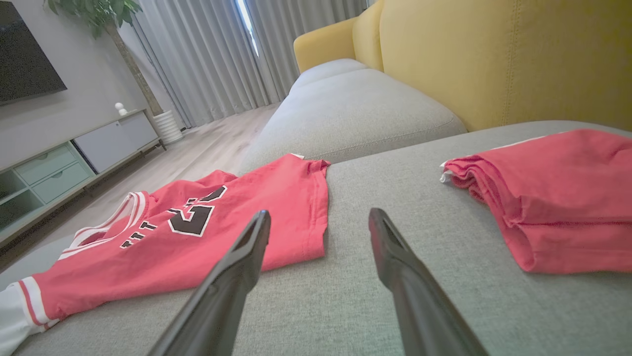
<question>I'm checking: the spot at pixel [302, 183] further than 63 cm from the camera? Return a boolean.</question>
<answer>false</answer>
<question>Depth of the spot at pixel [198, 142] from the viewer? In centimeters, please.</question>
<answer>268 cm</answer>
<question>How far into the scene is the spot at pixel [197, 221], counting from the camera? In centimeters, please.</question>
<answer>27 cm</answer>
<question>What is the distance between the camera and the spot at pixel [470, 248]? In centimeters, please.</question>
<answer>18 cm</answer>
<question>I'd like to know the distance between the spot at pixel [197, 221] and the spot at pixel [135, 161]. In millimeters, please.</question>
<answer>3145 mm</answer>
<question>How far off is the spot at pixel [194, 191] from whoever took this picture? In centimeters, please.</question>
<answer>37 cm</answer>
